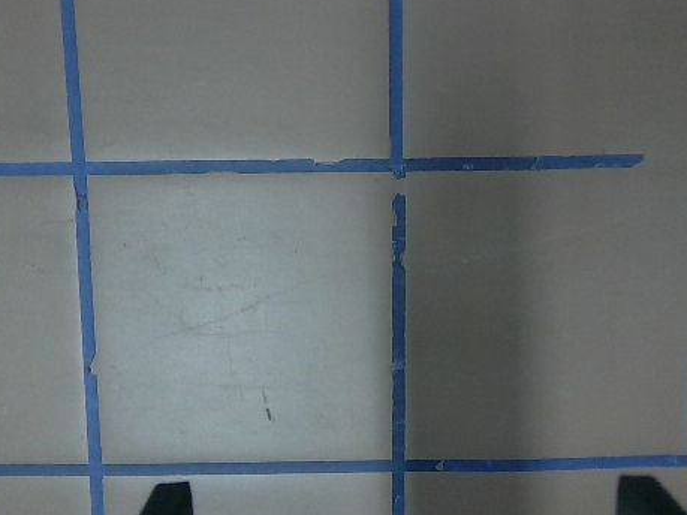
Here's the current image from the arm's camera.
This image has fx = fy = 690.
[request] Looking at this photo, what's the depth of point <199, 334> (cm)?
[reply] 54.1cm
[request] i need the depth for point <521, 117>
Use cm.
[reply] 51.7cm
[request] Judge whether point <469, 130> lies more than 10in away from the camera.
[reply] Yes
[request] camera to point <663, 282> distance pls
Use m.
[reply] 0.536m
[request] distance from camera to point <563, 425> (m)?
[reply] 0.553m
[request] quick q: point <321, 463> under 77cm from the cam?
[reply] Yes
